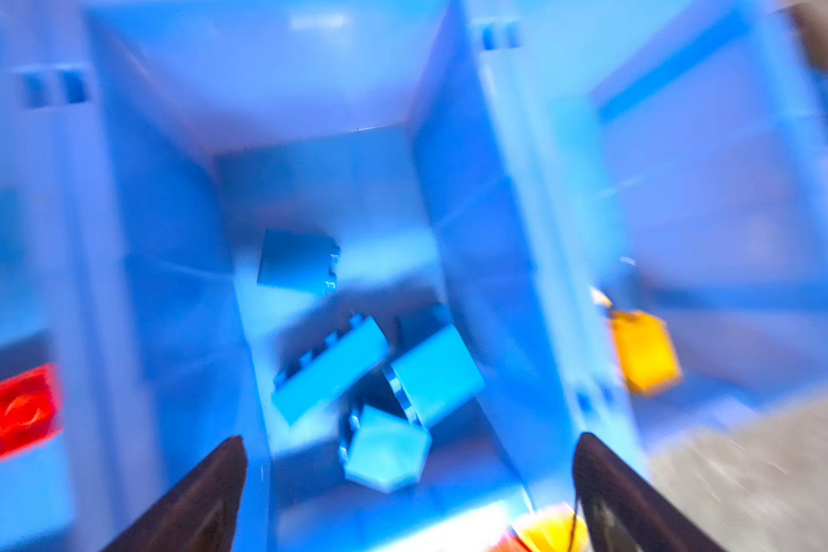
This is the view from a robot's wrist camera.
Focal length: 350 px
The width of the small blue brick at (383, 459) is 4.1 centimetres.
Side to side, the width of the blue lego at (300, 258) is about 4.2 centimetres.
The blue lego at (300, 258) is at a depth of 20.3 centimetres.
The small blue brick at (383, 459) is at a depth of 18.6 centimetres.
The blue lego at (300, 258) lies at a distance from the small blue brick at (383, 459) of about 11.3 centimetres.
